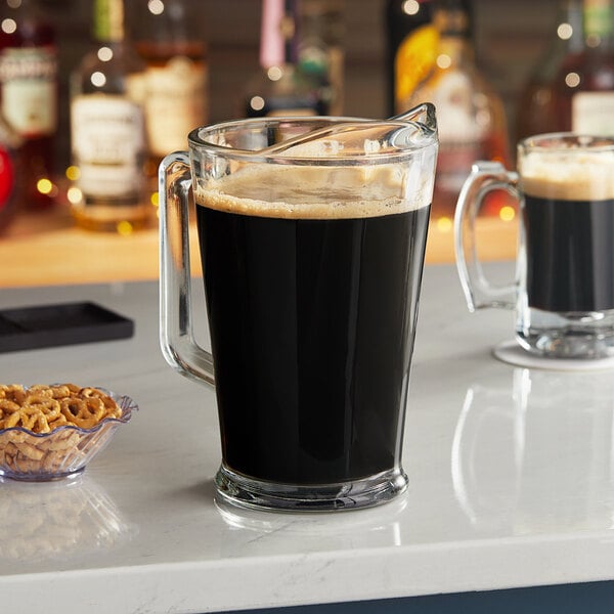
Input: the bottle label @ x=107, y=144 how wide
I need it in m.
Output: 0.08 metres
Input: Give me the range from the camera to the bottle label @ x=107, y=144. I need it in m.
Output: 2.28 metres
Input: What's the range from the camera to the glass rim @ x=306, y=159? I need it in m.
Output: 1.10 metres
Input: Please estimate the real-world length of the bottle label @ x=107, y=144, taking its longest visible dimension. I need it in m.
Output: 0.12 metres
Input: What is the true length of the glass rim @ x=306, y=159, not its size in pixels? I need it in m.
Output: 0.14 metres
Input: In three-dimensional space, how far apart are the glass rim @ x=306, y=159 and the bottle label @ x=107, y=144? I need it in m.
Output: 1.20 metres
